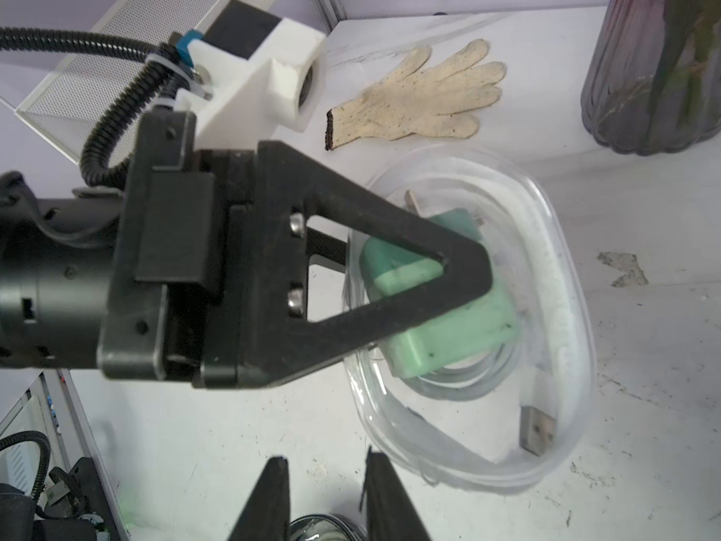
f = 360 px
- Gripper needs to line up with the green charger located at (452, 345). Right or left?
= right
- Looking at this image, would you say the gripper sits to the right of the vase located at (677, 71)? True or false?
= False
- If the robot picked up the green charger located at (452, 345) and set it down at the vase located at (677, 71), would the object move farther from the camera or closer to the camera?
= farther
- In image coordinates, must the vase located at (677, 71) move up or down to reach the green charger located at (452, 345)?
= down
